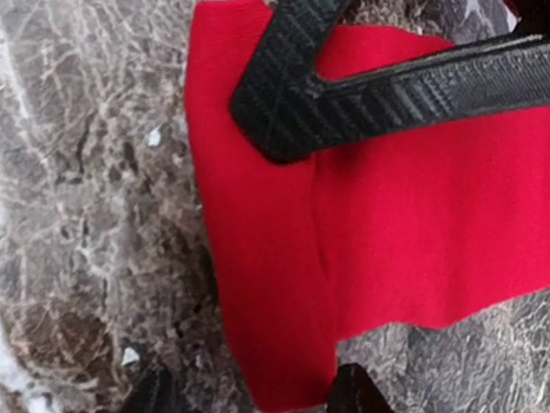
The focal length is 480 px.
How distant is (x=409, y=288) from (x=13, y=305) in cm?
9.5

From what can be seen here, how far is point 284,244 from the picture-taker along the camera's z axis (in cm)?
9.4

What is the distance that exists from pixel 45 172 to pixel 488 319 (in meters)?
0.14

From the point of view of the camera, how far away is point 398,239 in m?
0.12

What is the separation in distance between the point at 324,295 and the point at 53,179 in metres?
0.06

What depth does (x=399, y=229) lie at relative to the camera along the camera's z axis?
0.378 feet

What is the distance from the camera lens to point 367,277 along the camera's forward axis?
11.3cm

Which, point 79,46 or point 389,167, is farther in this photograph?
point 389,167

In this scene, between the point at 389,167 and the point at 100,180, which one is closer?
the point at 100,180

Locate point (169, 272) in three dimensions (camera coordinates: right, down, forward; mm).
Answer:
(-23, 14, 99)

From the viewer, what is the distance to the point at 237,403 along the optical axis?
4.28 inches

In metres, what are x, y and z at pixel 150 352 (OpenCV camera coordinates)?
(-0.027, 0.032, 0.099)

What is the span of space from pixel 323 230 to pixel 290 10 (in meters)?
0.05

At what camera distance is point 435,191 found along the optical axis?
0.12 m

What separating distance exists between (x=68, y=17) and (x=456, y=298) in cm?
12.4

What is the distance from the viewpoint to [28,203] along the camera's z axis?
0.09m

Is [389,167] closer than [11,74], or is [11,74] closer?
[11,74]

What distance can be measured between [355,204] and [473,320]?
66mm

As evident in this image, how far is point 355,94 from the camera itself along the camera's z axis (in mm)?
79

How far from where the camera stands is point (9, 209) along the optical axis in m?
0.08

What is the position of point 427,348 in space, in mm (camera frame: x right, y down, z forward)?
(46, 42, 133)
